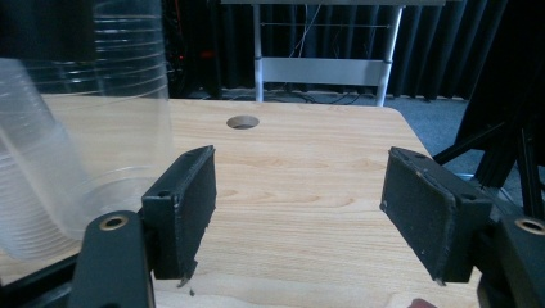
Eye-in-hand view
Quick one: depth of the point at (527, 87)?
a: 100 centimetres b: 21 centimetres c: 46 centimetres d: 217 centimetres
a
Quick one: depth of the point at (433, 153)?
a: 146 centimetres b: 441 centimetres c: 254 centimetres d: 764 centimetres
a
Quick one: depth of the point at (287, 62)?
a: 96 centimetres b: 165 centimetres c: 285 centimetres
b
Quick one: depth of the point at (453, 258)?
a: 3 centimetres b: 7 centimetres
b
Quick one: depth of the point at (32, 238)?
a: 6 centimetres b: 3 centimetres c: 11 centimetres d: 21 centimetres
d
Quick one: depth of the point at (381, 259)?
a: 11 centimetres b: 22 centimetres c: 44 centimetres
b
Please compute the straight-line distance between the point at (453, 258) and the point at (433, 153).
a: 161 centimetres b: 339 centimetres c: 1503 centimetres d: 714 centimetres
a
